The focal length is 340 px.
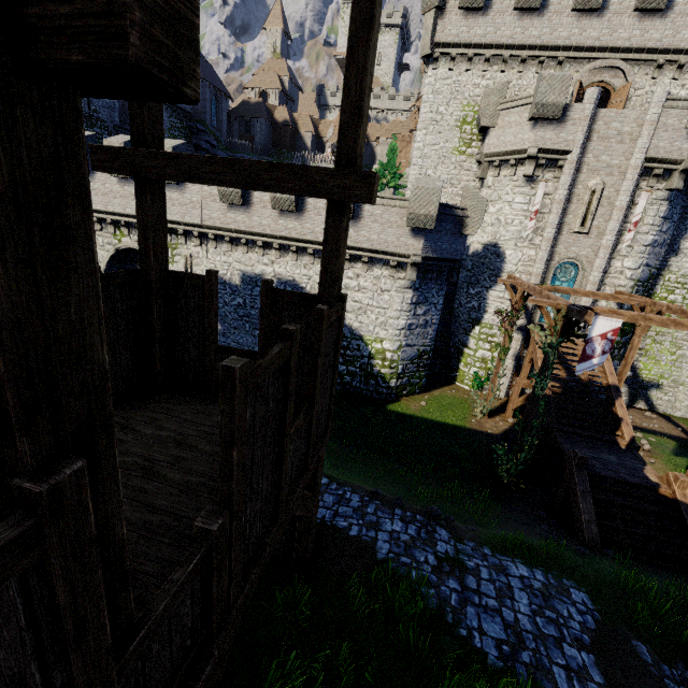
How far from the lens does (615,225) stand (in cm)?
1811

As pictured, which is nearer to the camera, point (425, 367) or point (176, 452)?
point (176, 452)

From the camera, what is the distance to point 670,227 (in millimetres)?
19125

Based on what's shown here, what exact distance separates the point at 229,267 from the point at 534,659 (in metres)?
20.2

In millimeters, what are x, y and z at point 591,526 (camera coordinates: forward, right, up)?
(10422, 7507, -5520)

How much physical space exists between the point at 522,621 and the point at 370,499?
3781 mm

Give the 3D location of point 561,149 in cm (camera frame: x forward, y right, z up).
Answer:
(1778, 1125, 1003)

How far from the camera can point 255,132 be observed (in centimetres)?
5616

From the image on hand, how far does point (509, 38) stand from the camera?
64.8ft

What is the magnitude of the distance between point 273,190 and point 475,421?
18137mm

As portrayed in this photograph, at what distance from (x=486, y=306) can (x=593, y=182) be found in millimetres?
8270

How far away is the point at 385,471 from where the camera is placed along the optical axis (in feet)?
44.3

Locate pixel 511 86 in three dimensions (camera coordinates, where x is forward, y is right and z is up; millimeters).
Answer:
(20656, 10038, 15460)

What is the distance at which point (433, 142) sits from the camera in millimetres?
22453

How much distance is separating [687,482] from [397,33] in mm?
88752

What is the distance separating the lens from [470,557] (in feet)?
24.5

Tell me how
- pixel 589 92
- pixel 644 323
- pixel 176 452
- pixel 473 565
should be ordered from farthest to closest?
pixel 589 92 > pixel 644 323 > pixel 473 565 > pixel 176 452

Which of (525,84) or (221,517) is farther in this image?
(525,84)

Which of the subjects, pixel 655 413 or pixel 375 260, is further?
pixel 655 413

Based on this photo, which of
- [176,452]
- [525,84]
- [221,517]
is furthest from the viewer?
[525,84]

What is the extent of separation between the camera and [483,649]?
18.0 ft

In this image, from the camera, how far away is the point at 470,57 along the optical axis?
20500 millimetres

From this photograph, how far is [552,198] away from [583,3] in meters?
10.3
